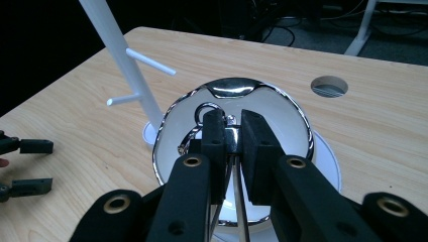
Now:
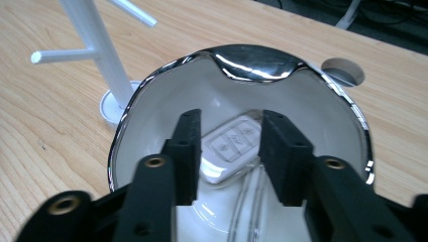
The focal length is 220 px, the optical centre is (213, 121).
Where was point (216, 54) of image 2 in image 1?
[209, 86]
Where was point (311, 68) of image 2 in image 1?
[266, 85]
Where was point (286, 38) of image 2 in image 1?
[280, 67]
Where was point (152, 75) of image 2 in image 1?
[174, 103]
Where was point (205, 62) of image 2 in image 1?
[204, 91]
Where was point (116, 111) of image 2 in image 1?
[154, 136]
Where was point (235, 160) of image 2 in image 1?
hidden
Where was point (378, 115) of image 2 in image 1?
[359, 116]
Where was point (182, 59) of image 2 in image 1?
[191, 92]
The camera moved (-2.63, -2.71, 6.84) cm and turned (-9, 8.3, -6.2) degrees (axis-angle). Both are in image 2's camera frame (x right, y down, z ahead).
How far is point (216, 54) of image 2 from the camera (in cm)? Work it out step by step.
Same point in image 1: (209, 86)
Lens distortion: small
With the camera's turn undone = (209, 86) rotated by (9, -8.3, 6.2) degrees = (182, 47)
Disparity in x = 182 - 216 = -34 px
Pixels from centre = 182 - 213 = -31 px
Depth = (focal length * move right - pixels from centre * move ahead) / disparity = (220 * (-2.63) - (-31) * 6.84) / (-34) = (-578.6 - (-212.04)) / (-34) = -366.56 / (-34) = 10.8 cm
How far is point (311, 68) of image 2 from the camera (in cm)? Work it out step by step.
Same point in image 1: (266, 85)
Lens distortion: small
With the camera's turn undone = (266, 85) rotated by (9, -8.3, 6.2) degrees = (240, 54)
Disparity in x = 240 - 311 = -71 px
Pixels from centre = 240 - 213 = 27 px
Depth = (focal length * move right - pixels from centre * move ahead) / disparity = (220 * (-2.63) - 27 * 6.84) / (-71) = (-578.6 - 184.68) / (-71) = -763.28 / (-71) = 10.8 cm
